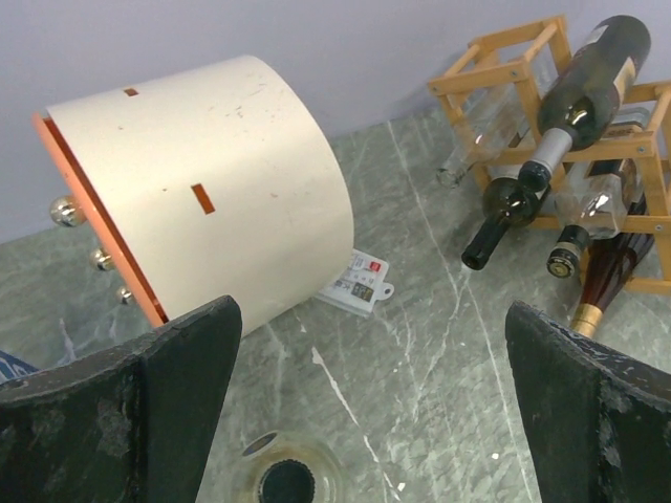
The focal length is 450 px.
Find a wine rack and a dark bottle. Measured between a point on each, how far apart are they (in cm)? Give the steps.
Wine rack: pixel (478, 72), depth ≈ 49.6 cm
Dark bottle: pixel (586, 93), depth ≈ 44.5 cm
Difference in the image plane ≈ 10.5 cm
Depth difference = 49.6 − 44.5 = 5.1 cm
Straight-line distance = √(difference in the image plane² + depth difference²) = √(10.5² + 5.1²) = 11.7 cm
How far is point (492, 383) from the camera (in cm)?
54.3
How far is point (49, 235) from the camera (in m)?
0.523
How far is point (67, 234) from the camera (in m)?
0.527
